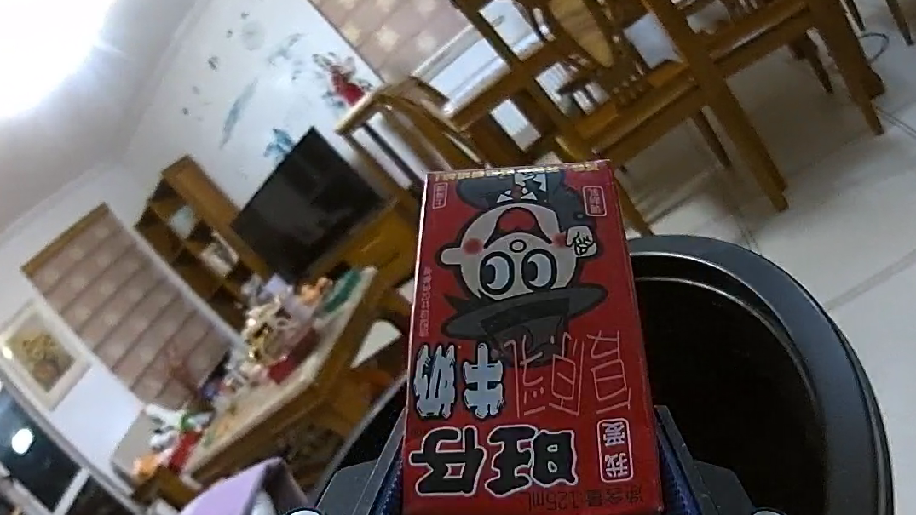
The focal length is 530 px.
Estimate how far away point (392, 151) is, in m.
3.382
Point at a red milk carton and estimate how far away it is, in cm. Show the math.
Pixel: (521, 351)
Edges: (407, 360), (643, 344)
Apparent size = sqrt((643 - 407)^2 + (360 - 344)^2) = 237 px
Real size ≈ 4.8 cm
Distance from the camera = focal length * real size / apparent size = 530 * 4.8 / 237 = 10.7 cm
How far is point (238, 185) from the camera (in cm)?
394.7
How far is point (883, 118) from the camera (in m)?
1.376
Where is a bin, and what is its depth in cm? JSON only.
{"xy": [824, 360], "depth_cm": 13.1}
